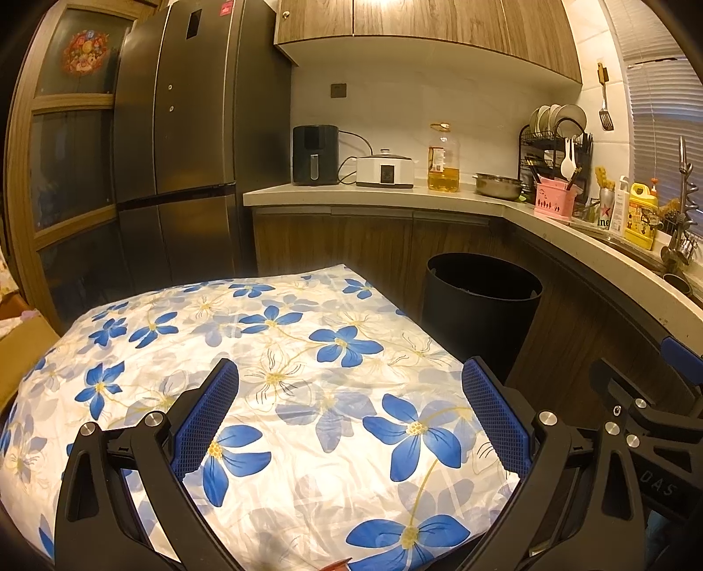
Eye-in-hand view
Out of the floral cloth located at column 281, row 374 and point column 482, row 414, the one further from the camera is the floral cloth located at column 281, row 374.
Out of point column 432, row 134 and point column 237, row 84, the one further from the camera is point column 432, row 134.
Out of point column 313, row 501 and point column 549, row 169, the one further from the camera is point column 549, row 169.
Looking through the camera, point column 487, row 88 is about 1061 mm away.
Measured from the camera, point column 369, row 169 is 1078 mm away.
A string stretched from point column 369, row 169 to the floral cloth located at column 281, row 374 would measure 994 mm.
